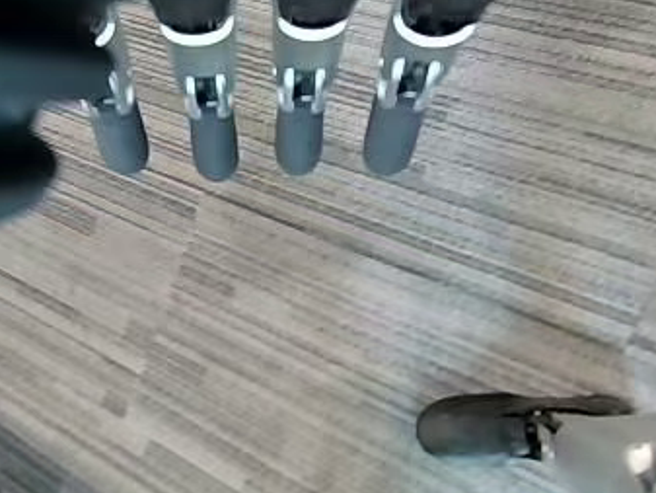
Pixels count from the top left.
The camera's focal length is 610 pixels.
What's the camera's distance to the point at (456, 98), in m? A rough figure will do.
It's 0.60 metres away.
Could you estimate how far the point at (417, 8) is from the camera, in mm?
Somewhere near 127 millimetres.
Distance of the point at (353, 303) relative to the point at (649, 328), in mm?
Approximately 245 millimetres.
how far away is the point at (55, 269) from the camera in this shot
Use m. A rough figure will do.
The camera is 0.72 metres from the point at (55, 269).
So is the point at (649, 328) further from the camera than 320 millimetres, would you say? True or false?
true
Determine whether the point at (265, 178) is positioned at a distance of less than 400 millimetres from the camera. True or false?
false
